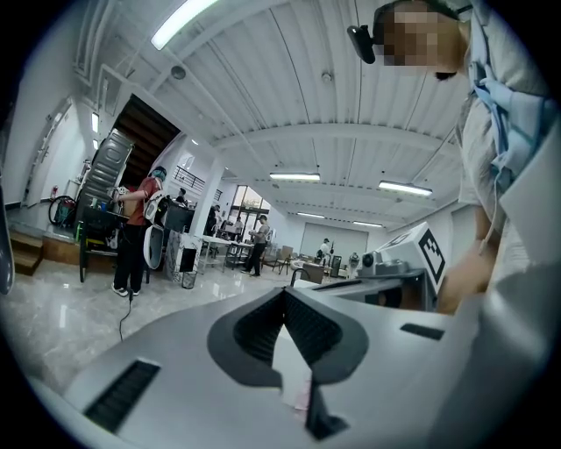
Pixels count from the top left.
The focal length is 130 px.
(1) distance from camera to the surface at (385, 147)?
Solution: roughly 5.3 feet
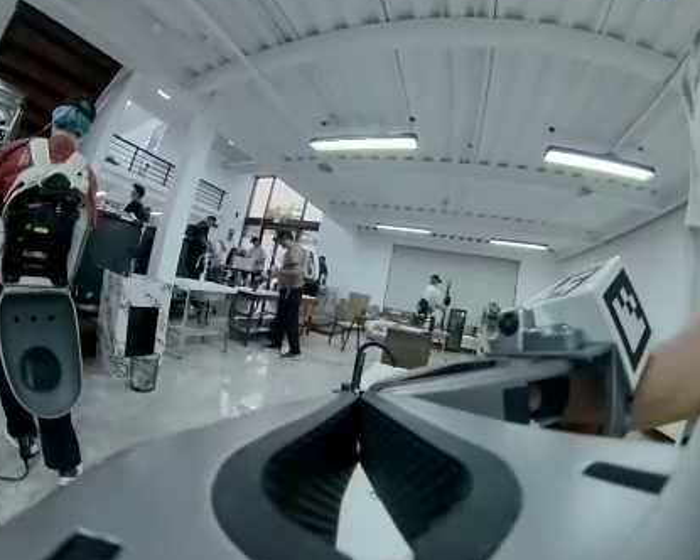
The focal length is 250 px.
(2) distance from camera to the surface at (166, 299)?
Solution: roughly 6.3 feet
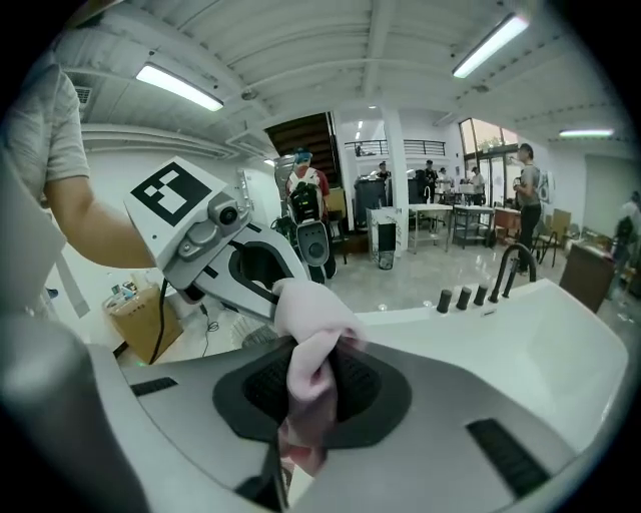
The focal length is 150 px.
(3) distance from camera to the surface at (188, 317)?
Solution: roughly 5.0 feet
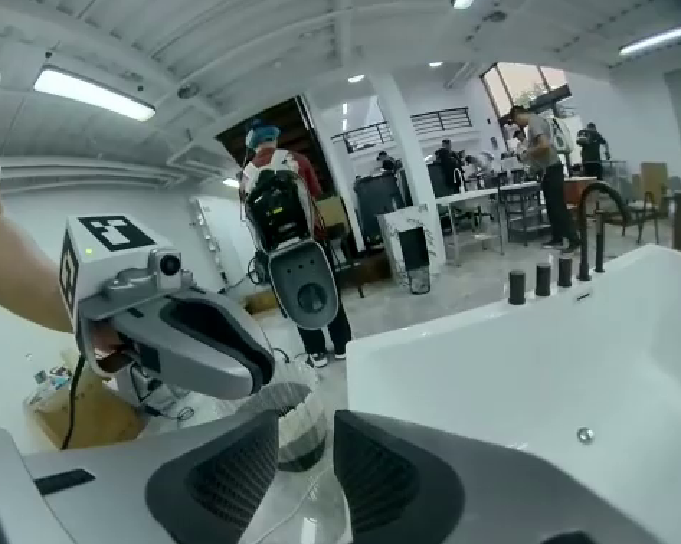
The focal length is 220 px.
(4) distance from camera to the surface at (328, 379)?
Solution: roughly 4.2 feet
